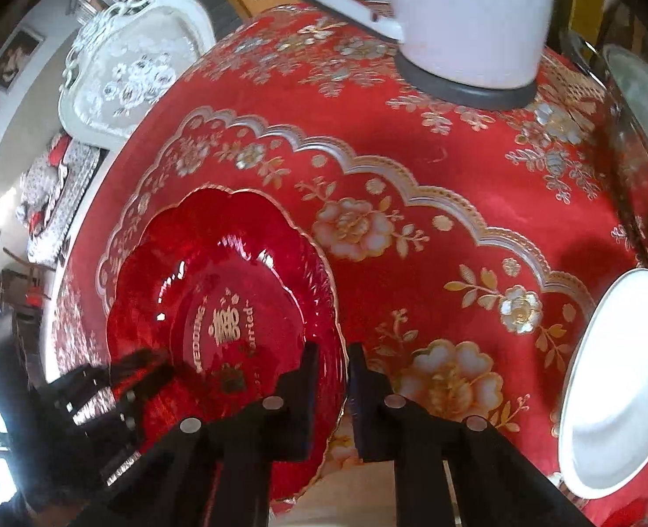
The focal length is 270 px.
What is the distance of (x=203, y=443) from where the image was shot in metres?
0.059

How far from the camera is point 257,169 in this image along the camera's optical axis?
21.4 cm

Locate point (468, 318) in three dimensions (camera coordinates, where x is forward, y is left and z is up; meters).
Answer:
(0.138, -0.083, -0.031)

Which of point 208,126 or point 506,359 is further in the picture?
point 208,126

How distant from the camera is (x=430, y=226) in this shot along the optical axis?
15.8 centimetres

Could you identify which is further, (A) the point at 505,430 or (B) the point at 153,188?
(B) the point at 153,188

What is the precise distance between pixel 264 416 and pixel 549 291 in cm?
16.9

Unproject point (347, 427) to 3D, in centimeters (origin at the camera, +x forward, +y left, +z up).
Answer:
(14.2, -1.4, -9.9)

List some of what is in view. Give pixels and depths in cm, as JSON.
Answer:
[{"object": "red tablecloth", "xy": [454, 189], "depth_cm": 15.9}]

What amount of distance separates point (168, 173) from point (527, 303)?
35.4 cm

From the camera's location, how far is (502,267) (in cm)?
13.8

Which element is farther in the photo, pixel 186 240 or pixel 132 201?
pixel 132 201

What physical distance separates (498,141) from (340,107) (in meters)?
0.133

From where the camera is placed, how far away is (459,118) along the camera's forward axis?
171 mm

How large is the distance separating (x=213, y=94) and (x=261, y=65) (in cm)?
7.3

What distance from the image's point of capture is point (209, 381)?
175mm

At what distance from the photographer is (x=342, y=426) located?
14.3 centimetres

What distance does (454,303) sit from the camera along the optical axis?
0.468 ft
